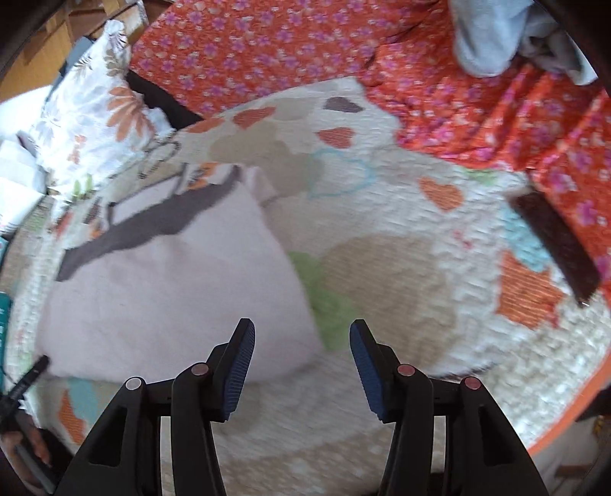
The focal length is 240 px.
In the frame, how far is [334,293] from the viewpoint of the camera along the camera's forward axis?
18.7 cm

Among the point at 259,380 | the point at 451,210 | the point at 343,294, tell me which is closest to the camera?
the point at 259,380

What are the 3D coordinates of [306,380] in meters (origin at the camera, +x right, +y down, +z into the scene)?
(0.003, 0.084, 0.153)

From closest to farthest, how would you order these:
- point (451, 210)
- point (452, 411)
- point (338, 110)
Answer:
point (452, 411)
point (451, 210)
point (338, 110)

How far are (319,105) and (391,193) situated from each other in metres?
0.253

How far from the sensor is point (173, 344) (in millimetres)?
157

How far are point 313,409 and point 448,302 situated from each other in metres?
0.133

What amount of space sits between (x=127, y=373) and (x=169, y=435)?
2.64 inches

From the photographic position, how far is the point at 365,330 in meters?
0.101

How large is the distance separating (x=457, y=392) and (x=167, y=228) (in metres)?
0.276

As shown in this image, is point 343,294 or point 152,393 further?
point 343,294

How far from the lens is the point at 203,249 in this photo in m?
0.183

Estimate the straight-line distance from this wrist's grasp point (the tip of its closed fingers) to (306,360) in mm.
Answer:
45

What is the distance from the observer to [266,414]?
0.471 ft

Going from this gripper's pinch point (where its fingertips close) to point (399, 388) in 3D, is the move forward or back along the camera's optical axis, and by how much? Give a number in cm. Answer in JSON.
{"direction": "back", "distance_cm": 6.2}

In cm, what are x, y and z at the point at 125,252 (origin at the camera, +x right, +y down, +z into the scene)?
(-20.2, -1.2, 21.4)

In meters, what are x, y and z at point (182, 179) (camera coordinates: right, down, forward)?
(-0.174, -0.123, 0.297)

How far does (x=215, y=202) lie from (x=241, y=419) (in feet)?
0.631

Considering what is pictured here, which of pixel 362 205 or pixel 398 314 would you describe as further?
pixel 362 205

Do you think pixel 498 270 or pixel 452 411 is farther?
pixel 498 270

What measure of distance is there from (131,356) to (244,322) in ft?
0.468

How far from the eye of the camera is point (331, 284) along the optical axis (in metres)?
0.192

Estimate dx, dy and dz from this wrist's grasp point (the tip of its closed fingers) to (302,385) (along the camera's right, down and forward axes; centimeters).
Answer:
(0.0, 5.1, 2.2)

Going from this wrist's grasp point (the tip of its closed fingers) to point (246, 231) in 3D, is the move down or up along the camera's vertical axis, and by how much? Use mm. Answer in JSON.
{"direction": "up", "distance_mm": 63}

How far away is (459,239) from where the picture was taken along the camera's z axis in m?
0.191

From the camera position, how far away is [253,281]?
16.7 centimetres

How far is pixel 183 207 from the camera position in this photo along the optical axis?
24.5 centimetres
